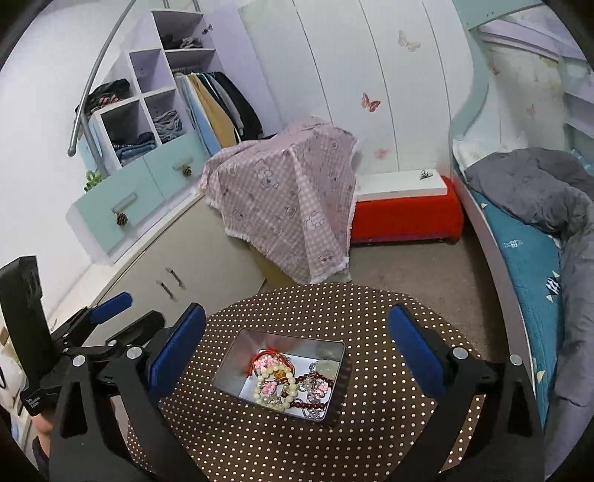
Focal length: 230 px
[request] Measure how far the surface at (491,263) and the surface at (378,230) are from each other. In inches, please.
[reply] 28.6 in.
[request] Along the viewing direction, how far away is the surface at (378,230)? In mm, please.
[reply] 1330 mm.
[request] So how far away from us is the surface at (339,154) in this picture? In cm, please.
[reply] 117.7 cm.
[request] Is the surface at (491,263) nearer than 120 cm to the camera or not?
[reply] Yep.
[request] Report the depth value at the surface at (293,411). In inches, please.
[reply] 9.0 in.
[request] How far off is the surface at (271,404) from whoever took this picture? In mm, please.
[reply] 241 mm.
